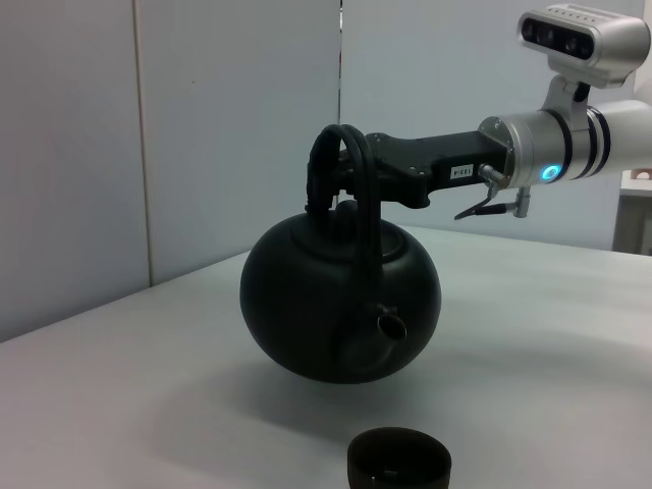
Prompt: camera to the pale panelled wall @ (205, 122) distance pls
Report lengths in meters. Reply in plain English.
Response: I'd say 0.682 metres.

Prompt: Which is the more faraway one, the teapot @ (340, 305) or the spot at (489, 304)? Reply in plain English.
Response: The farther one is the spot at (489, 304).

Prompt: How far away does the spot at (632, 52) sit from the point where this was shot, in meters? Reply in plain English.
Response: 0.362 metres or so.

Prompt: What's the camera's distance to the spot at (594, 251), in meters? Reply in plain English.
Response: 0.799 metres.

